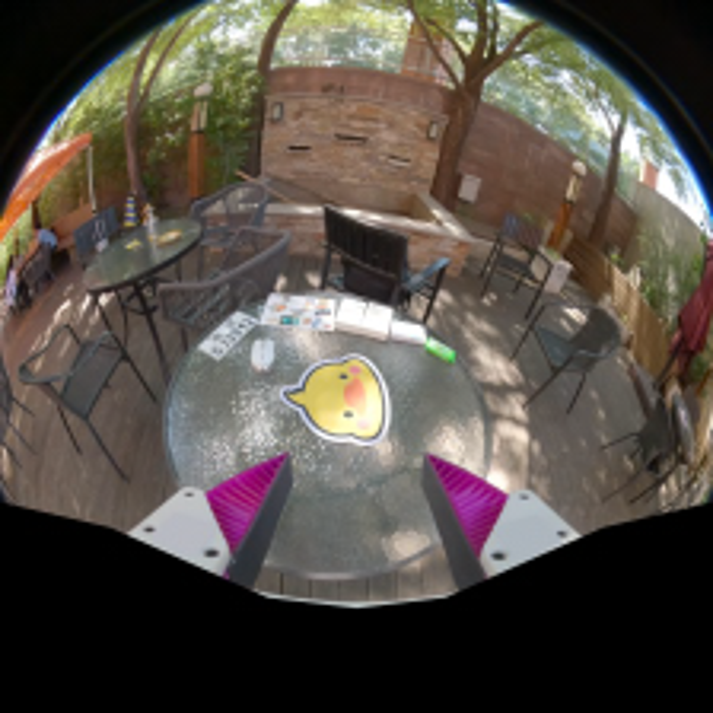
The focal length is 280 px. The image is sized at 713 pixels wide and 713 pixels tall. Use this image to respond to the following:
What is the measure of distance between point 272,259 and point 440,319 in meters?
1.569

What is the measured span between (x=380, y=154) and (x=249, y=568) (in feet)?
14.376

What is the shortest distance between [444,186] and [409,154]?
72.2cm

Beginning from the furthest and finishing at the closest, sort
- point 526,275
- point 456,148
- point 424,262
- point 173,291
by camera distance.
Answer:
point 456,148, point 424,262, point 526,275, point 173,291

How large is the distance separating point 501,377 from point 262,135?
13.915 ft

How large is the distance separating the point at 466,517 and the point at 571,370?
6.064 feet

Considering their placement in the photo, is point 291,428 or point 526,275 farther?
point 526,275

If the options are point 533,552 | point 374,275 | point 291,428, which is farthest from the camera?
point 374,275

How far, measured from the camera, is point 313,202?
353.2cm

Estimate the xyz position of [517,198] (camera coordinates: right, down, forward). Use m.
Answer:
(2.897, -2.832, 3.799)

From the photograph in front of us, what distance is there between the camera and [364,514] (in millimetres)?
444

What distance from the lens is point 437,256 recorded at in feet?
8.548

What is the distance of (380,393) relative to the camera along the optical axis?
646 millimetres

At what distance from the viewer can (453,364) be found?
752 millimetres

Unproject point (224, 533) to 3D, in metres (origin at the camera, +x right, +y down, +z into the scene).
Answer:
(-0.047, 0.062, 0.074)

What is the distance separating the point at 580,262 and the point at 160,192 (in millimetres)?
7712

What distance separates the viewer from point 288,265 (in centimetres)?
239.8

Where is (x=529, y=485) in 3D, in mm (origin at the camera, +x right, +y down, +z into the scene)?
(997, 749, 1240)

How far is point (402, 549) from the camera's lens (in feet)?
1.306

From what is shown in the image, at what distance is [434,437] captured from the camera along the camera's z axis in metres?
0.578

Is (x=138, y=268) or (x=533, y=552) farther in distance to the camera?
(x=138, y=268)

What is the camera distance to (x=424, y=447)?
56.0 cm

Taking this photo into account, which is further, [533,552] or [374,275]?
[374,275]
